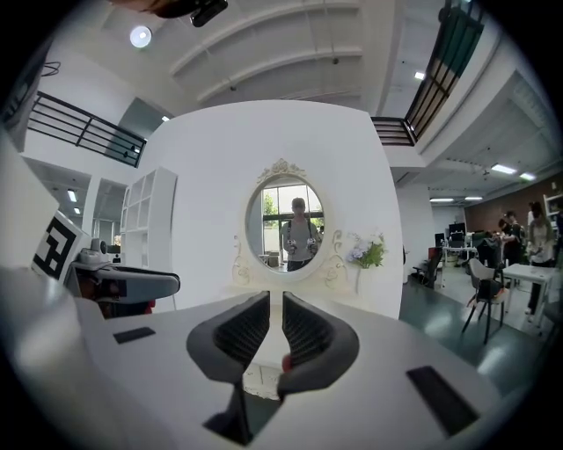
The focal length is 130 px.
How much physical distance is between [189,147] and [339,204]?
1.62m

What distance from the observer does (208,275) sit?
888 millimetres

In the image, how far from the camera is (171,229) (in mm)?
1145

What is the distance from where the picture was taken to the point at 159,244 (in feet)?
3.31

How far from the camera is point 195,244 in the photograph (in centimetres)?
98.0

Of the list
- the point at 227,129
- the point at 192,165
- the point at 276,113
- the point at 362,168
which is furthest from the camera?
the point at 192,165

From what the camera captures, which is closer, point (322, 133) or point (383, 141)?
point (322, 133)

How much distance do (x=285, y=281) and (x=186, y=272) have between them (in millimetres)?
931

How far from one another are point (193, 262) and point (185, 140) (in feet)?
4.78

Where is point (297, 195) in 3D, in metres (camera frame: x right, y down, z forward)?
(0.109, -0.173, 0.745)

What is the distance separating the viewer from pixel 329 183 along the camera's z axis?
0.68 m

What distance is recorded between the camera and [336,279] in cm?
61.6

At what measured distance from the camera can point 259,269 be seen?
2.389 ft

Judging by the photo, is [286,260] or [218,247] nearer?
[286,260]

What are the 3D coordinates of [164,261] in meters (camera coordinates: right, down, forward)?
(-1.117, 0.350, 1.032)

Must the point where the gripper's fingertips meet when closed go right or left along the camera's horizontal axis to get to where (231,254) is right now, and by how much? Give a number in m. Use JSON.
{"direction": "left", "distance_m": 0.286}

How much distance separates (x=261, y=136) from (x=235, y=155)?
23.8cm

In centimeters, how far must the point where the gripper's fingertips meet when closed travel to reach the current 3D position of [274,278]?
64.0

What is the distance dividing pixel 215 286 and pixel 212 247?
291 millimetres

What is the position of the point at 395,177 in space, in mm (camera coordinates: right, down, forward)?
(2714, -1111, 2400)

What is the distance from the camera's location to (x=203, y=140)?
1.11 meters

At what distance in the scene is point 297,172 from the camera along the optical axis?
28.53 inches

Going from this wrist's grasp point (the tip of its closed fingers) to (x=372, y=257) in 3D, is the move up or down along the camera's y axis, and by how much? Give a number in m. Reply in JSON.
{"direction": "down", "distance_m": 0.097}

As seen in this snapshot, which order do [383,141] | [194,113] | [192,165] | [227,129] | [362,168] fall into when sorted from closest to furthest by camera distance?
[362,168] → [227,129] → [192,165] → [194,113] → [383,141]

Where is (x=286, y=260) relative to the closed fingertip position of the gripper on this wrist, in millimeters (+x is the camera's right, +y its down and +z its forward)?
(49, 141, 611)

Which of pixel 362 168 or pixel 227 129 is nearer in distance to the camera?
pixel 362 168

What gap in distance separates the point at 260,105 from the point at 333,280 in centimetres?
145.2
